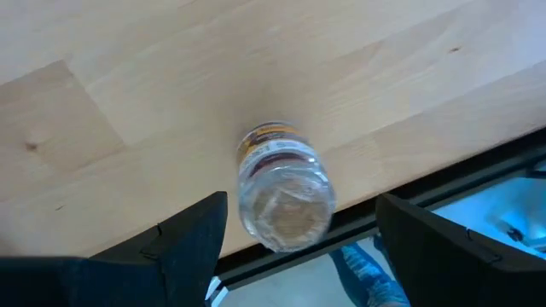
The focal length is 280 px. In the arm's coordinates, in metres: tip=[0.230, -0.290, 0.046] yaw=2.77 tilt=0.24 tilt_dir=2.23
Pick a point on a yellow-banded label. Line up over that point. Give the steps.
Yellow-banded label: at (271, 130)
Spot straight below the gripper: (301, 204)
Gap right in the image ≈ -0.004 m
Gap up in the image ≈ 0.017 m
Image right, in the arm's axes = (cos(yaw), sin(yaw)) = (cos(2.77), sin(2.77)) = (-0.932, 0.363)
Image up, in the arm's axes = (-sin(yaw), cos(yaw)) = (-0.363, -0.932)
Move = gap right × image right + gap up × image up = -0.004 × (-0.932, 0.363) + 0.017 × (-0.363, -0.932) = (-0.002, -0.017) m
Goal = tip + move = (0.230, -0.290) + (-0.002, -0.017) = (0.228, -0.307) m
Distance to move = √((-0.002)² + (-0.017)²) = 0.017 m
Already lined up (within 0.02 m)? 0.017 < 0.02, so yes
